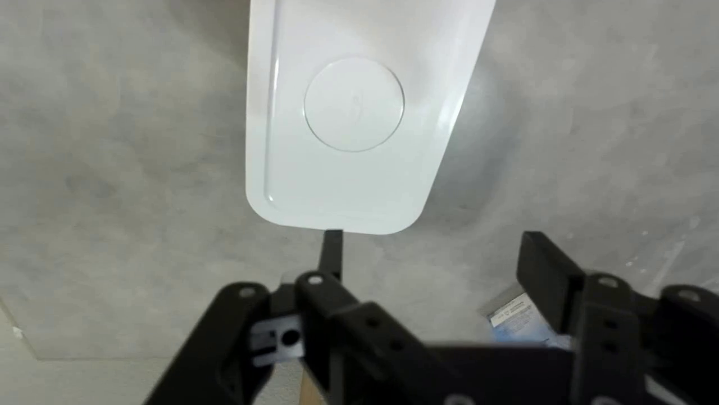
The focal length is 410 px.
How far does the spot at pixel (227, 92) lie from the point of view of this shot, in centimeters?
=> Approx. 36.4 cm.
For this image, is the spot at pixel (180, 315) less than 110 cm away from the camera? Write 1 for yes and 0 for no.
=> 1
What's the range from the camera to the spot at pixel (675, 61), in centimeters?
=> Approx. 37.0 cm.
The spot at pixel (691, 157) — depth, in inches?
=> Approx. 17.1 in.
